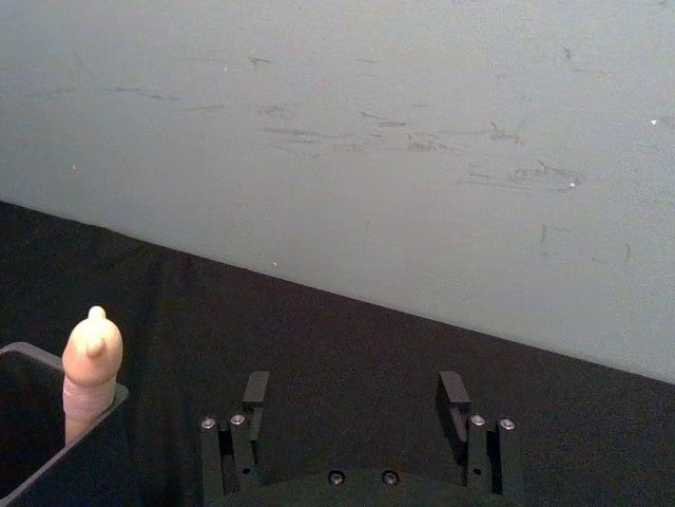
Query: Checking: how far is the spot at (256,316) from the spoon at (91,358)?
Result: Going straight from the spot at (256,316) to the spoon at (91,358) covers 26cm.
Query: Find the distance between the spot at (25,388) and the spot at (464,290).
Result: As the crow flies, the spot at (25,388) to the spot at (464,290) is 33cm.
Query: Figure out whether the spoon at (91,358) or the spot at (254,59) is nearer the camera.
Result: Between the spot at (254,59) and the spoon at (91,358), the one that comes first in depth is the spoon at (91,358).
